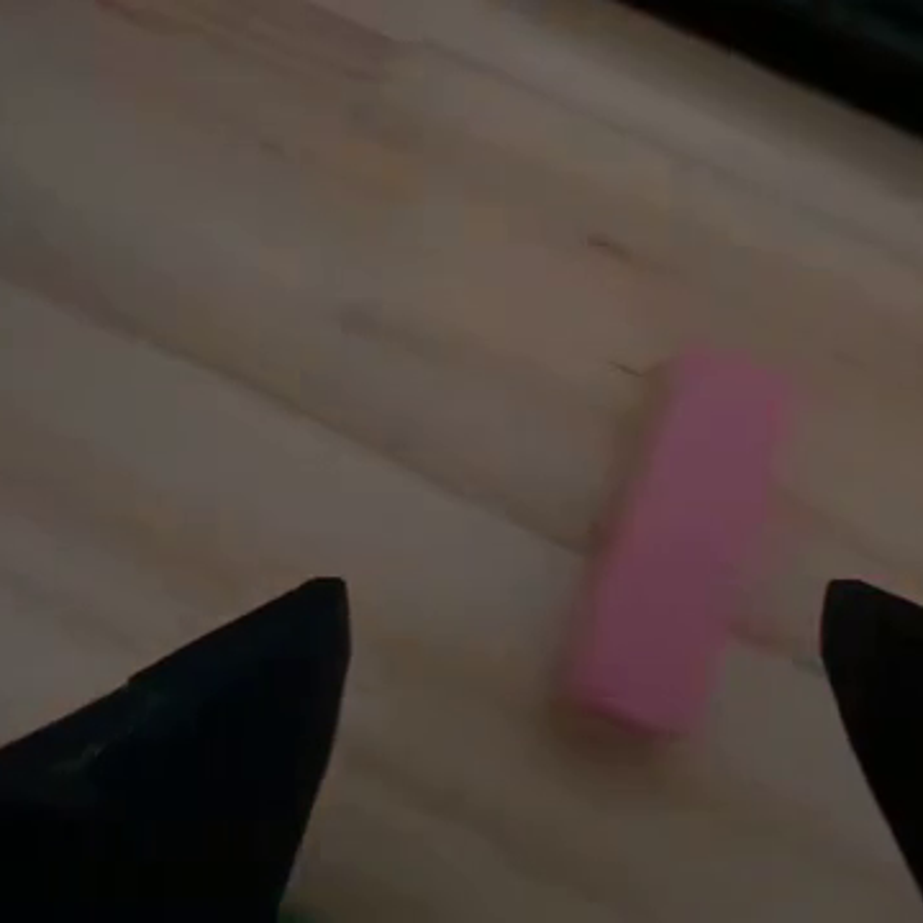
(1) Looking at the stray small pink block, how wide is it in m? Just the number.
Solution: 0.024
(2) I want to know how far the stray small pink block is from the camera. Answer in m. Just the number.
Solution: 0.151
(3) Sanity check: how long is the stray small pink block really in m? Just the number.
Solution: 0.075
